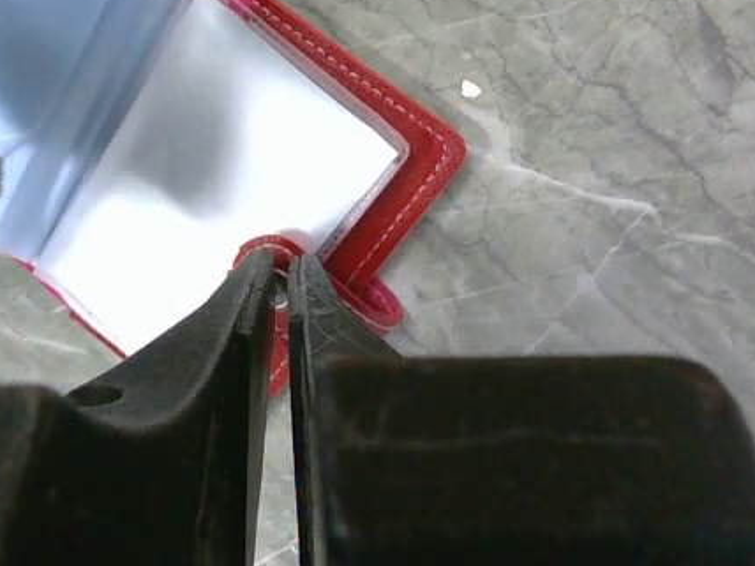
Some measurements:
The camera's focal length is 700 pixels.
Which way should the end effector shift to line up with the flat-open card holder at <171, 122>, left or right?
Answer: From what I can see, left.
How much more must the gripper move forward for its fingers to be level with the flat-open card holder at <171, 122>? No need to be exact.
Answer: About 0.04 metres along the axis.
